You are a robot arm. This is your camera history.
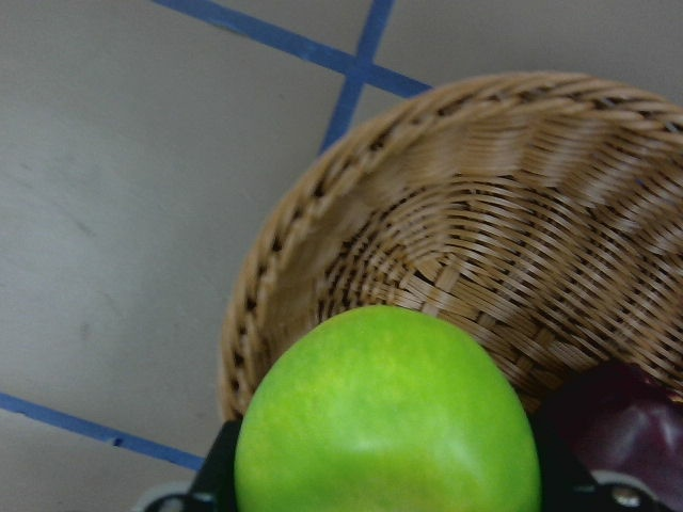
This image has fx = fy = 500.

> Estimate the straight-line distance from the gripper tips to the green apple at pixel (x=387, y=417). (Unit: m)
0.033 meters
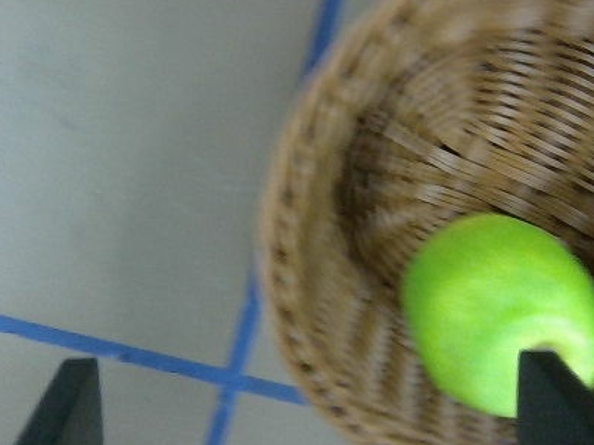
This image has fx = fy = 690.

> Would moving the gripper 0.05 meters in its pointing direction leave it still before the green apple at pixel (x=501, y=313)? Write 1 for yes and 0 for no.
1
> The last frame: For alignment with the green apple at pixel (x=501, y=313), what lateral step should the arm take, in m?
right by 0.087 meters
